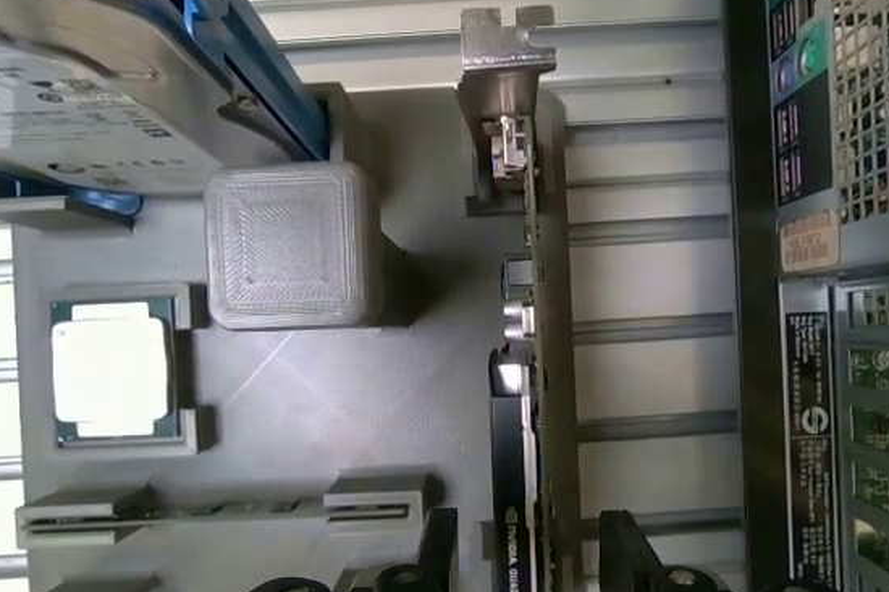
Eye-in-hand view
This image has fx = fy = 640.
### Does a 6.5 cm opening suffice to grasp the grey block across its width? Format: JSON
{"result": true}

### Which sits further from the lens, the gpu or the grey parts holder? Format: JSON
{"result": "grey parts holder"}

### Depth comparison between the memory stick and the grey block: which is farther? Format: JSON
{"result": "memory stick"}

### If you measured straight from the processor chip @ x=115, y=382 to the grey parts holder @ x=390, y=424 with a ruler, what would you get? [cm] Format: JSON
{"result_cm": 10.2}

